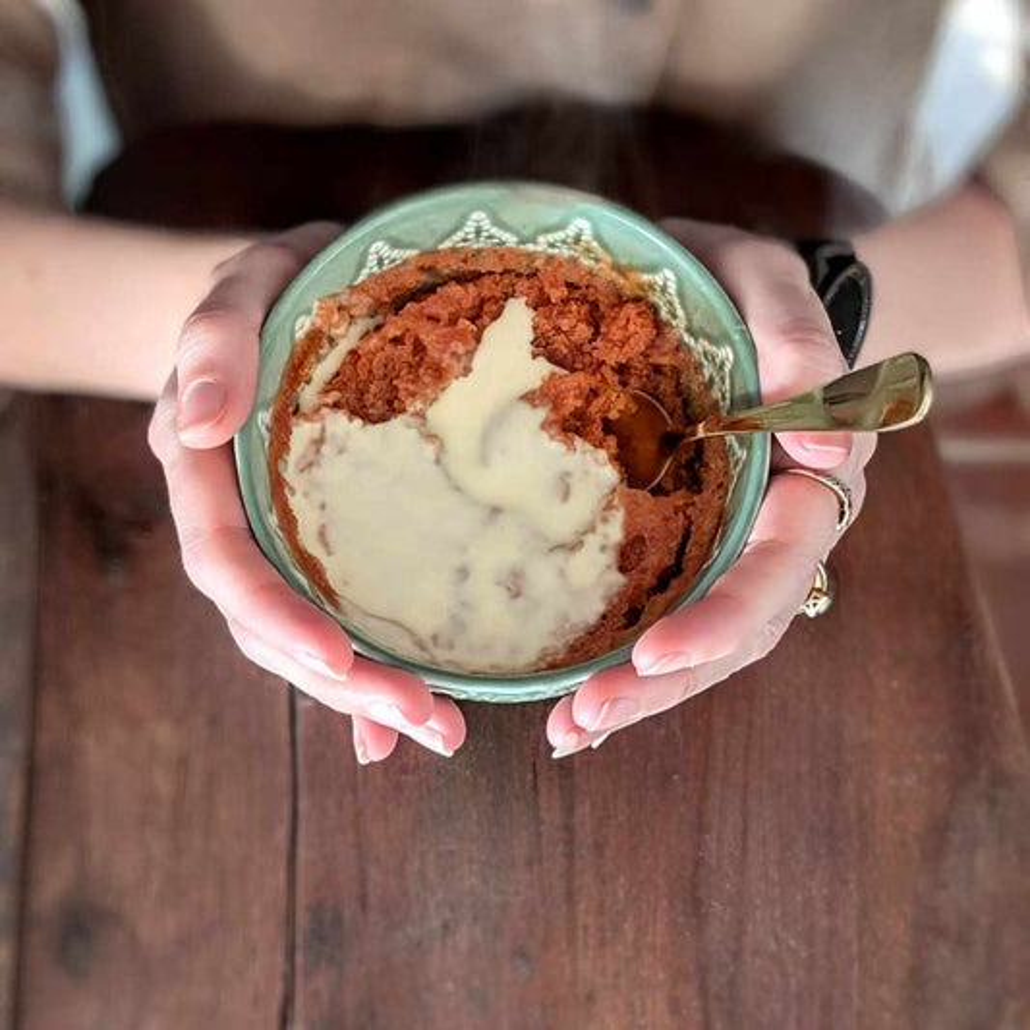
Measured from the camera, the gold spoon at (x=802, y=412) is 39.2 centimetres away.
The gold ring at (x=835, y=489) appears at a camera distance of 42.1 centimetres.
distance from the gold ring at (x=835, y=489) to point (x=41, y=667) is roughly 21.3 centimetres
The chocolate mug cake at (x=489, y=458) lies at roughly 43.4 centimetres from the camera.
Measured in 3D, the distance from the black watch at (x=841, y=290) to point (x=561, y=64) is 10.5 centimetres.
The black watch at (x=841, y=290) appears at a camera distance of 46.5 centimetres.
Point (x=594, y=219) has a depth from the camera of 41.5 centimetres.
